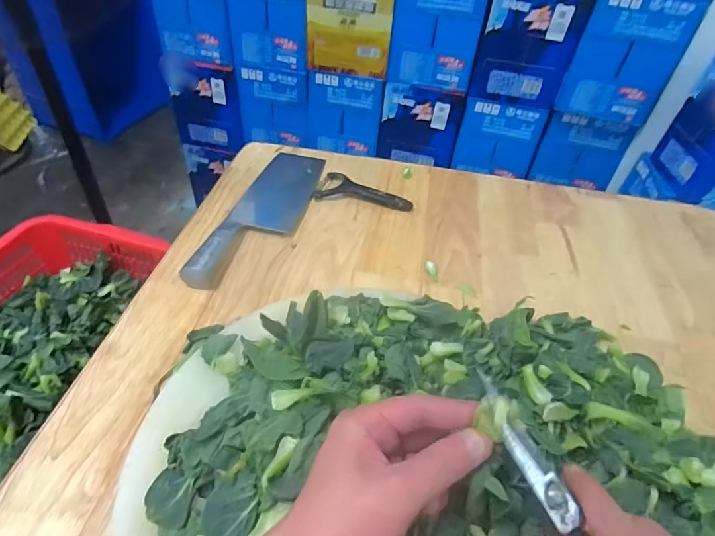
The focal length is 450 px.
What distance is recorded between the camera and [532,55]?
3.790 ft

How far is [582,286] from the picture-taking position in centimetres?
57.3

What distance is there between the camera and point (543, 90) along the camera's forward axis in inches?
47.56

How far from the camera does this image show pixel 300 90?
134.7 cm

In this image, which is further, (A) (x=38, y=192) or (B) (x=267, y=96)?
(A) (x=38, y=192)

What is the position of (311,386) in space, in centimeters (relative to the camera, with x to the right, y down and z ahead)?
(-3.7, 9.7, 36.9)

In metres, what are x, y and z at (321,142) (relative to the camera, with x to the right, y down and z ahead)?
(-0.115, -0.399, 1.446)

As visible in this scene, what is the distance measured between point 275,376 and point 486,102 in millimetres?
1131

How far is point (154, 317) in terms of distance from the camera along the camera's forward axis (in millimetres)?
492

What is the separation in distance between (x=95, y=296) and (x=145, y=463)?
0.556 metres

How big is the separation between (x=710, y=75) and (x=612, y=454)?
3.529ft

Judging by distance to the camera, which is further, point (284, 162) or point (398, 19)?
point (398, 19)

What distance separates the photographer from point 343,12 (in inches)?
45.97

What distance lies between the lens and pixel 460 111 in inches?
50.60

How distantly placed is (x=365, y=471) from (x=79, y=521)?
25.6 centimetres

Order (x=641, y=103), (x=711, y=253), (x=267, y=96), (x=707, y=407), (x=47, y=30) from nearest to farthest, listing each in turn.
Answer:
1. (x=707, y=407)
2. (x=711, y=253)
3. (x=641, y=103)
4. (x=267, y=96)
5. (x=47, y=30)

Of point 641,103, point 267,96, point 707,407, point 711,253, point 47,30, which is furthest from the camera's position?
point 47,30

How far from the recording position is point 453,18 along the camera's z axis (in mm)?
1139

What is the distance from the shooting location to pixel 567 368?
14.69 inches

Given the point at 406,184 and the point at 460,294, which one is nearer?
the point at 460,294

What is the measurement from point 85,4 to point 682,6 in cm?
199.6

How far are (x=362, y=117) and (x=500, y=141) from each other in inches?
16.22

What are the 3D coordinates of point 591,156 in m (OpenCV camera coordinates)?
(0.666, -0.317, 1.293)
